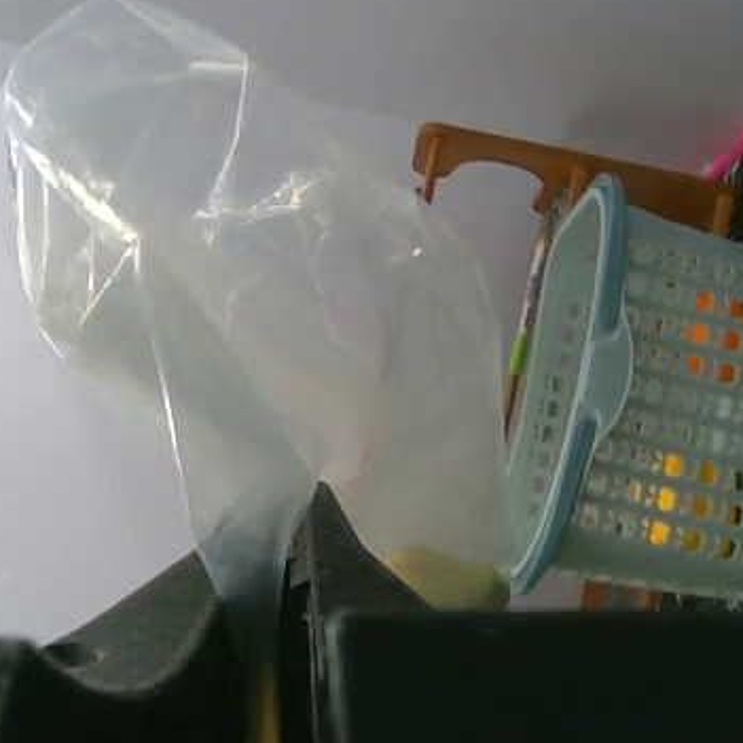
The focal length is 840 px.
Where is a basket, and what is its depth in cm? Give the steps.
Pixel: (684, 339)
Edges: (639, 584), (699, 233)
Size in the image = √((699 - 639)² + (584 - 233)²) = 356 px
Real size ≈ 23.4 cm
Distance from the camera = focal length · real size / size in the image = 840 · 23.4 / 356 = 55.2 cm
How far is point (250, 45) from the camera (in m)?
0.871
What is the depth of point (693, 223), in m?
0.785
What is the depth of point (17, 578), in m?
0.942
